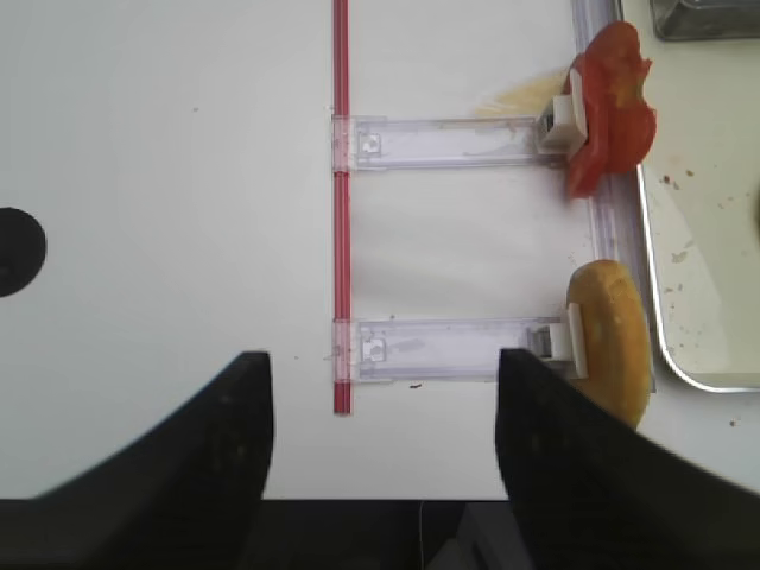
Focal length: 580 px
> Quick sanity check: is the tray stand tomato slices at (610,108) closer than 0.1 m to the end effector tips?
No.
